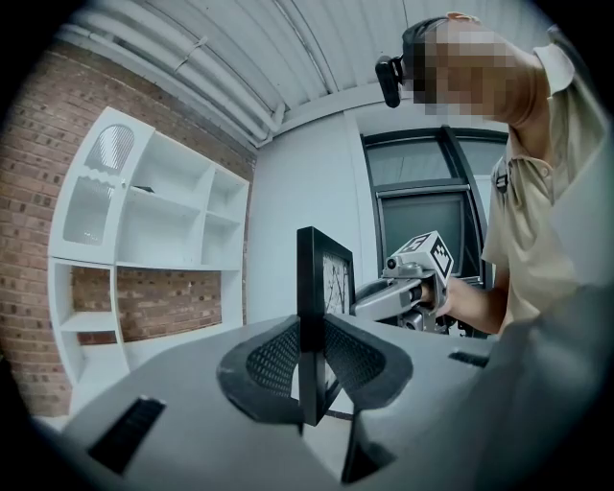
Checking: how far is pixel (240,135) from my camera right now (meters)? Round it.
Depth: 1.27 meters.

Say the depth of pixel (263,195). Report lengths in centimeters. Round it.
Depth: 143 centimeters.

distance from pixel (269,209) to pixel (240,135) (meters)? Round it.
roughly 0.91 meters

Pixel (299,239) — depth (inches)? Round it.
About 4 inches.

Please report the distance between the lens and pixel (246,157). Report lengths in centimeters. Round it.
142 centimeters, roughly.

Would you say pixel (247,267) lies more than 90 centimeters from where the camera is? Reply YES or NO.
YES.

